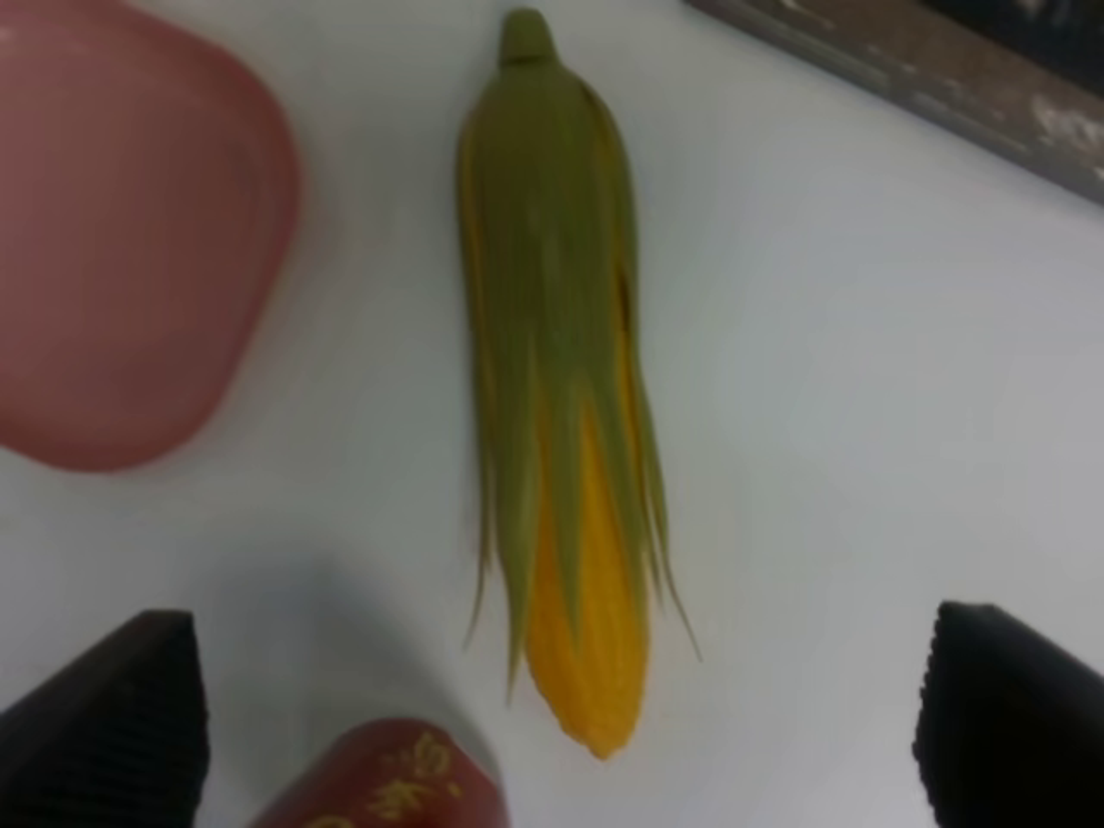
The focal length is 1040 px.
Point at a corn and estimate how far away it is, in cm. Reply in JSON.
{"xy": [556, 451], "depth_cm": 26.9}
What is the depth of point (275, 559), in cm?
31.6
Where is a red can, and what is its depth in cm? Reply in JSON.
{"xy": [388, 785], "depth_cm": 26.9}
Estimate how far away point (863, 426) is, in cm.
29.2
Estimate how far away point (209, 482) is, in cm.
31.8
